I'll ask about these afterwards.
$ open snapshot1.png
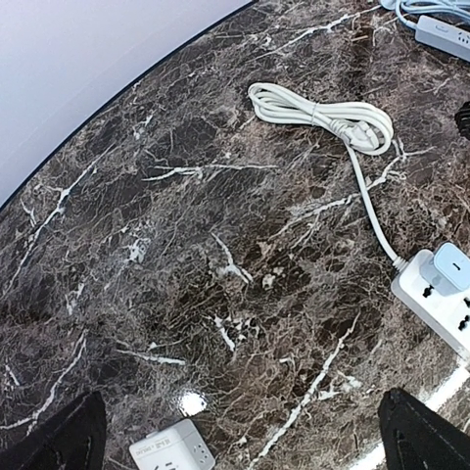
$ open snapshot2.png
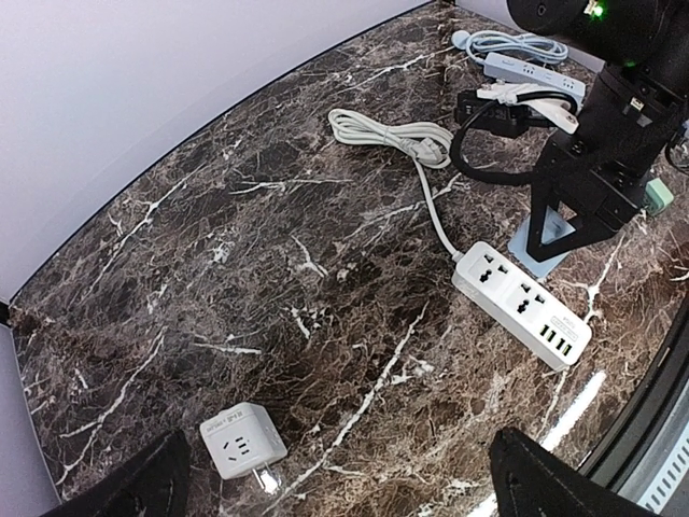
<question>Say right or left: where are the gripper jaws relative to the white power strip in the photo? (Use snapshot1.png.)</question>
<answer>left</answer>
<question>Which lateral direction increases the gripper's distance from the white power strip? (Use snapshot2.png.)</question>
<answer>left</answer>
